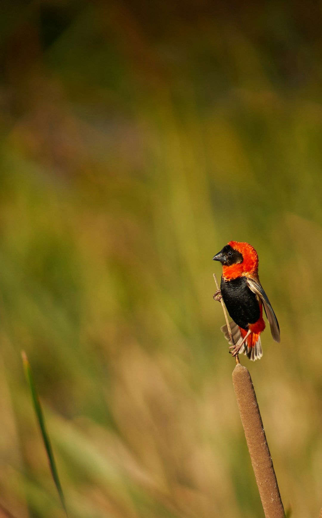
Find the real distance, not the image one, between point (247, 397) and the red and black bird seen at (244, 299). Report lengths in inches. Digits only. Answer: 4.8
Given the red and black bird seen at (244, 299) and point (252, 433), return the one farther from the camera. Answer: red and black bird seen at (244, 299)
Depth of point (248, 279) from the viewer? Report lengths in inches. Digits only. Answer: 24.0
